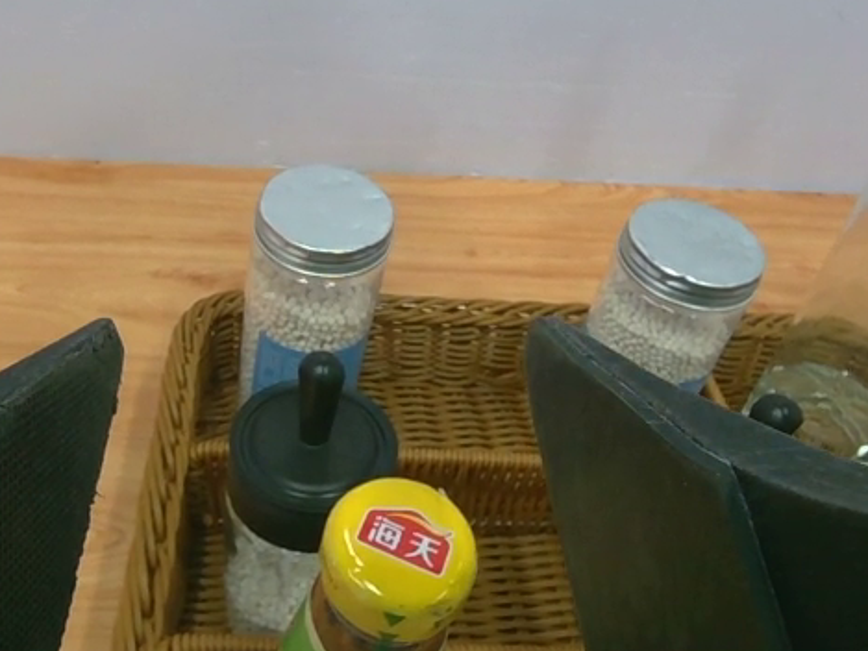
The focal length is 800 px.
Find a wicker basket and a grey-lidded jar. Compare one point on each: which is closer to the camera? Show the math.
Wicker basket: pixel (441, 368), depth ~ 45.2 cm
Grey-lidded jar: pixel (674, 294), depth ~ 32.3 cm
Comparison: 32.3 < 45.2
Answer: grey-lidded jar
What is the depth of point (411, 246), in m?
0.57
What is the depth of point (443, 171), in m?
0.65
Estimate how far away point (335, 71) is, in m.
0.59
